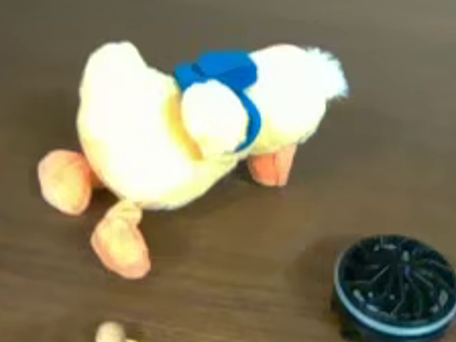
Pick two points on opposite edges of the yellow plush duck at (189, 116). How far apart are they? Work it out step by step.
True size ≈ 13.5 cm
Opposite edges: (56, 204), (296, 47)
Size in the image = √((296 - 56)² + (204 - 47)²) = 287 px
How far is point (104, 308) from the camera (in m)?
0.277
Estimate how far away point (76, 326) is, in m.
0.270
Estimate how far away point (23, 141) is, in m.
0.352
